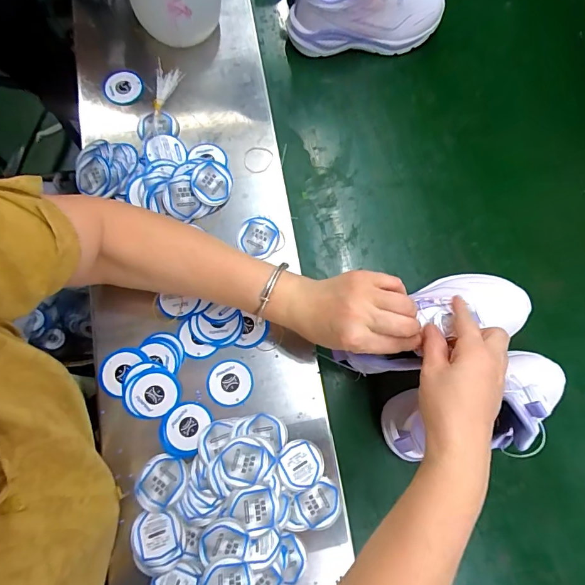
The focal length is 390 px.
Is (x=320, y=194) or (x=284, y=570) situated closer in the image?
(x=284, y=570)

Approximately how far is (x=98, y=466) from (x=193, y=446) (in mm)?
86

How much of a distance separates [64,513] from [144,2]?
0.53 meters

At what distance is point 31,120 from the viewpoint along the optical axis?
102.1 centimetres

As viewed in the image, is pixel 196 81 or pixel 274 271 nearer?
pixel 274 271

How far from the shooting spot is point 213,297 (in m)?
0.38

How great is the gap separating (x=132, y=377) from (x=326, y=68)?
484 mm

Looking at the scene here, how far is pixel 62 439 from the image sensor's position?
1.018ft

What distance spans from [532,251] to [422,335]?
0.27 meters

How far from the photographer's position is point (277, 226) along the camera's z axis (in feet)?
1.54

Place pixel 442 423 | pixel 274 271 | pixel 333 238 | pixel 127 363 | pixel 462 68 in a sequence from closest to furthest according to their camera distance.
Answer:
1. pixel 442 423
2. pixel 274 271
3. pixel 127 363
4. pixel 333 238
5. pixel 462 68

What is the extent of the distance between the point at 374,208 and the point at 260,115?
0.19m

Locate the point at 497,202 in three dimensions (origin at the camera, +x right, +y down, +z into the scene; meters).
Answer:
(0.280, -0.123, 0.529)

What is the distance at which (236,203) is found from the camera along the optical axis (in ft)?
1.54

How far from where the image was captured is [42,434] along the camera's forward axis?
11.59 inches

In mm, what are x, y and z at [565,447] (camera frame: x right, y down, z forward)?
(316, 179, 451)

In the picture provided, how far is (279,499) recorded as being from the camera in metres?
0.40

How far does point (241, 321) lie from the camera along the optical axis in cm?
43.4

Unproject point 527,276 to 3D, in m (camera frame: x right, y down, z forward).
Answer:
(0.306, -0.021, 0.504)

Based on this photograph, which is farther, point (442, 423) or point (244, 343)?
point (244, 343)

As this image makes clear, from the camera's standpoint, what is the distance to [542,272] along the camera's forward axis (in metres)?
0.51

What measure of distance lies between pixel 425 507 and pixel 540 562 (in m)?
0.29

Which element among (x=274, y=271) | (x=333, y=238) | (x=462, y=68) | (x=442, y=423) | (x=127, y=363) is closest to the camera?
(x=442, y=423)
